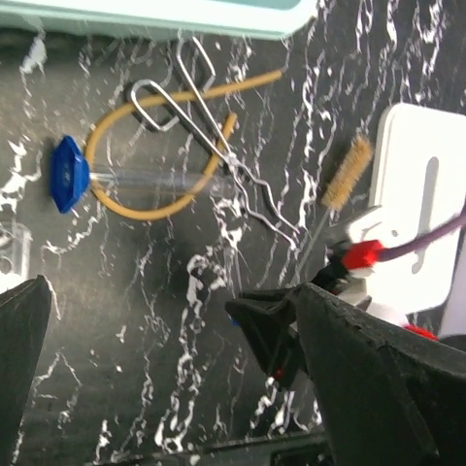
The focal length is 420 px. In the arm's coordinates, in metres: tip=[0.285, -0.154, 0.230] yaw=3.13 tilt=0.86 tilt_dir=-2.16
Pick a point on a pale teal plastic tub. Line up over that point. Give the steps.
Pale teal plastic tub: pixel (158, 19)
Going straight down, the gripper lands at: (26, 215)
Error right in the image ≈ 0.035 m
Error up in the image ≈ 0.110 m
Image right, in the arm's axes = (cos(yaw), sin(yaw)) = (cos(3.13), sin(3.13)) = (-1.000, 0.012)
Image up, in the arm's axes = (-sin(yaw), cos(yaw)) = (-0.012, -1.000)
Move = error right × image right + error up × image up = 0.035 × (-1.000, 0.012) + 0.110 × (-0.012, -1.000) = (-0.036, -0.110) m
New position = tip + move = (0.285, -0.154) + (-0.036, -0.110) = (0.249, -0.264) m
Length of the move = √((-0.036)² + (-0.110)²) = 0.116 m
Lined up already (within 0.02 m)? 0.116 ≥ 0.02, so no
